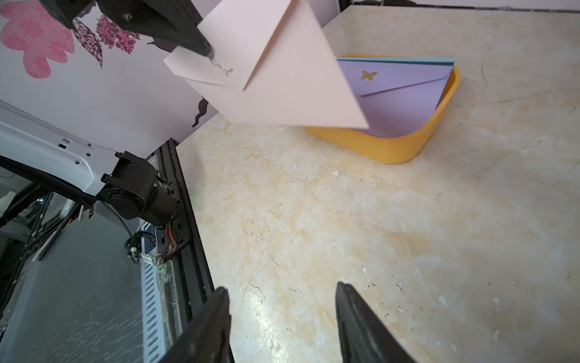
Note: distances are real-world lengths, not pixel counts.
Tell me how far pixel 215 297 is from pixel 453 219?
0.940 ft

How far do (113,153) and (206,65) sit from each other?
26.5 centimetres

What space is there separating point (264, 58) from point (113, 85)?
0.61 meters

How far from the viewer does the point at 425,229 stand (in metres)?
0.27

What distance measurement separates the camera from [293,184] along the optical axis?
38.2cm

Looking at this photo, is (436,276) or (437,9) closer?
(436,276)

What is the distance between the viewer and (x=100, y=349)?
34.7cm

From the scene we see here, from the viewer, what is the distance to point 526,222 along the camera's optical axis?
0.772 ft

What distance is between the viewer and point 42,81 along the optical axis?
466 millimetres

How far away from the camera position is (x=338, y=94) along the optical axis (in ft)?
0.46

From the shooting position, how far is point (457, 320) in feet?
0.71

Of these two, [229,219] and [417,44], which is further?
[417,44]

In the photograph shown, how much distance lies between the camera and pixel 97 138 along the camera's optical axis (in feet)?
1.90

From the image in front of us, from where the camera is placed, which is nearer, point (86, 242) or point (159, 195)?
point (159, 195)

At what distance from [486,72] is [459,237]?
279 mm

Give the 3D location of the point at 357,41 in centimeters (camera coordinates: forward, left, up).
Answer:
(55.0, -17.5, 34.1)

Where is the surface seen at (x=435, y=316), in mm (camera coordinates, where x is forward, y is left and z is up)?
(222, -146, -128)
